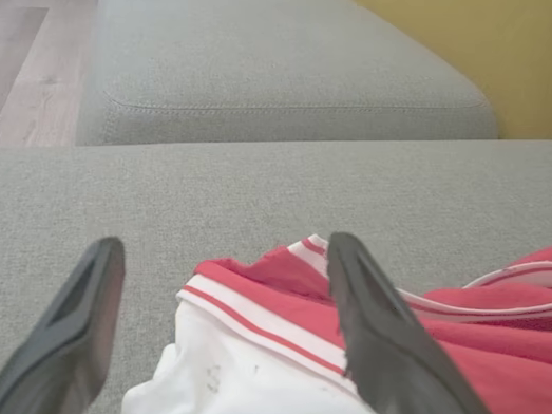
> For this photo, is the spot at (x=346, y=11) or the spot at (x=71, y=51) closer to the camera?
spot at (x=346, y=11)
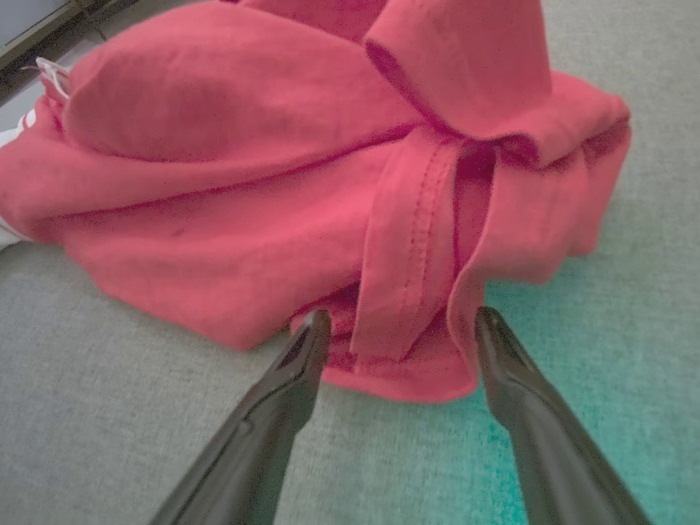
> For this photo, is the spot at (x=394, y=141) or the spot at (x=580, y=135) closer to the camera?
spot at (x=580, y=135)
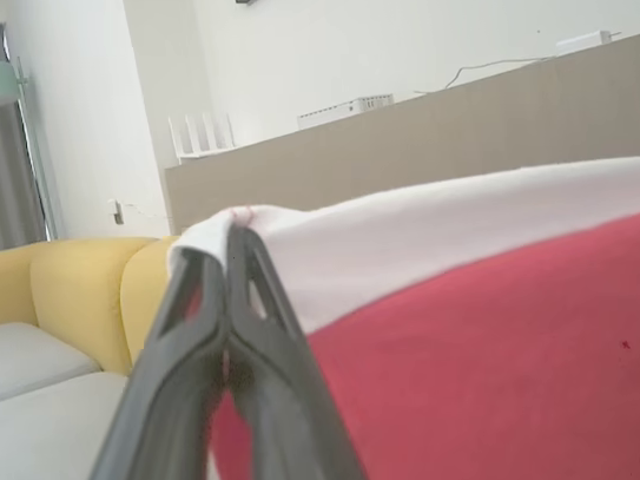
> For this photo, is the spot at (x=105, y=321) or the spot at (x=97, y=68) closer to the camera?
spot at (x=105, y=321)
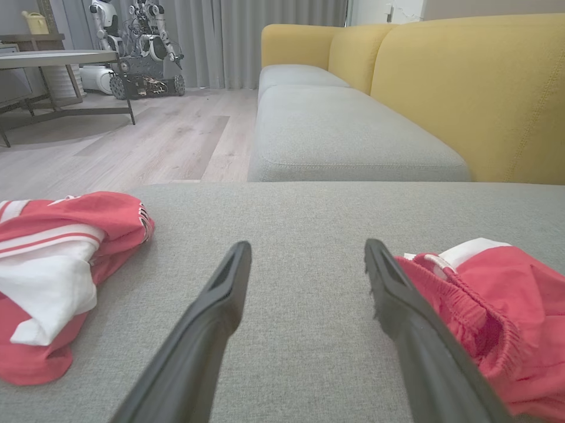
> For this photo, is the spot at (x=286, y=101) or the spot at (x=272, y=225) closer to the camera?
spot at (x=272, y=225)
